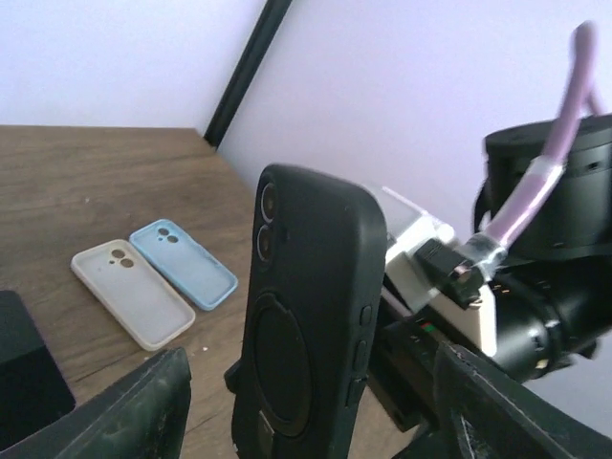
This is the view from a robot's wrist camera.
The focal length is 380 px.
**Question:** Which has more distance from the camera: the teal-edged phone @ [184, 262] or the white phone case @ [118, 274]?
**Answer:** The teal-edged phone

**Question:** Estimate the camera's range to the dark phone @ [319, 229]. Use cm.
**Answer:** Around 11.8 centimeters

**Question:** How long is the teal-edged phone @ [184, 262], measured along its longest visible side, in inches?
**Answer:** Around 6.1 inches

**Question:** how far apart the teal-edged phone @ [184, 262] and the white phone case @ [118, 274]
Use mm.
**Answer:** Around 92 millimeters

